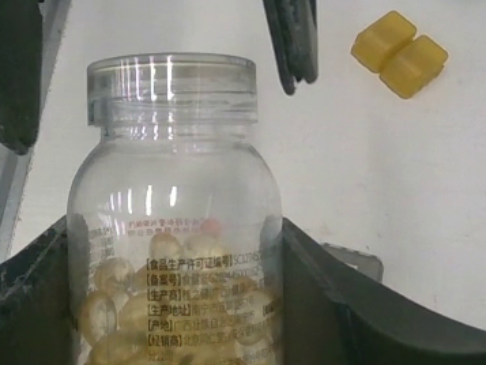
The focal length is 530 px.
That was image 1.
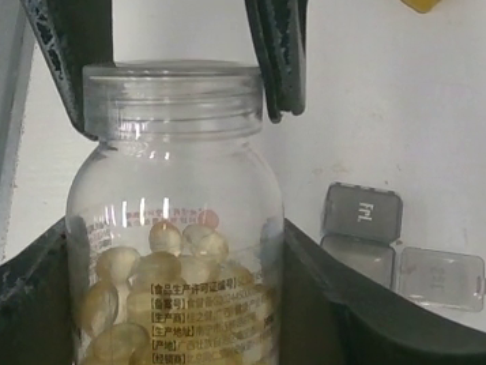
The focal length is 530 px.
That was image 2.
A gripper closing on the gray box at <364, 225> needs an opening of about 2.7cm.
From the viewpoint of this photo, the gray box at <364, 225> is 27.8cm away.
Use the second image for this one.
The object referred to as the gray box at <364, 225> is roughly 3.9cm long.
